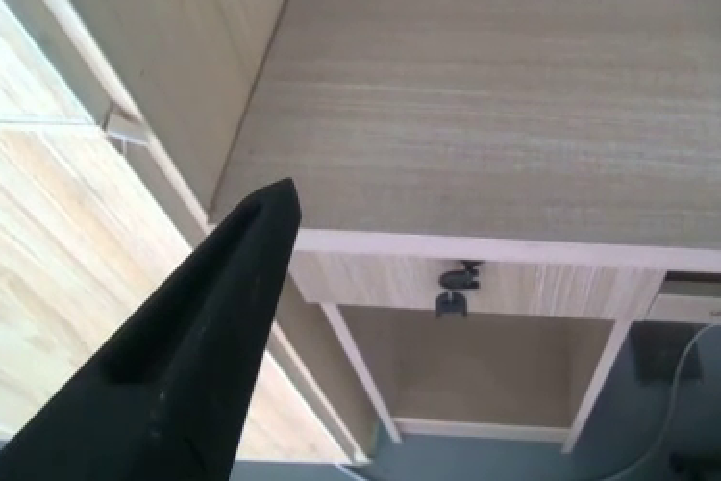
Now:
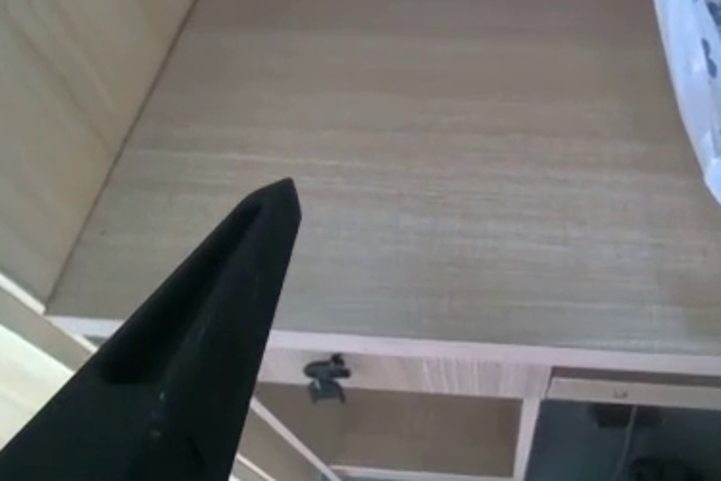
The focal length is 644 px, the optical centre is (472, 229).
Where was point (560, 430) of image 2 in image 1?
[607, 388]
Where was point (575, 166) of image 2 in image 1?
[682, 95]
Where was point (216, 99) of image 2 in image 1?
[338, 36]
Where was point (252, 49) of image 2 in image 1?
out of view
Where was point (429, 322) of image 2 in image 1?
[566, 227]
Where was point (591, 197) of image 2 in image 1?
[700, 121]
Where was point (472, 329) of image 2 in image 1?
[607, 234]
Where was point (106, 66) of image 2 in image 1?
[248, 0]
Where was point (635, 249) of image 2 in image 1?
out of view
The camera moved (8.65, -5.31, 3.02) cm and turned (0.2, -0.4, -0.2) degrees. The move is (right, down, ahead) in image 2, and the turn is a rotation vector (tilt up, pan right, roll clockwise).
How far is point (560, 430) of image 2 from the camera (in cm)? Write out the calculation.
Match in image 1: (607, 388)
Lens distortion: small
With the camera's turn undone = (607, 388) rotated by (-0.2, 0.4, 0.2) degrees = (611, 391)
Shift in x = 611 - 560 = 51 px
Pixels from centre = 611 - 472 = 139 px
Depth = (focal length · move right - pixels from centre · move ahead) / shift = (644 · 8.65 - 139 · 3.02) / 51 = (5570.6 - 419.78) / 51 = 5150.82 / 51 = 101.0 cm
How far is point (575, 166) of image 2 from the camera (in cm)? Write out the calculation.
Match in image 1: (682, 95)
Lens distortion: small
With the camera's turn undone = (682, 95) rotated by (-0.2, 0.4, 0.2) degrees = (687, 98)
Shift in x = 687 - 575 = 112 px
Pixels from centre = 687 - 472 = 215 px
Depth = (focal length · move right - pixels from centre · move ahead) / shift = (644 · 8.65 - 215 · 3.02) / 112 = (5570.6 - 649.3) / 112 = 4921.3 / 112 = 43.9 cm
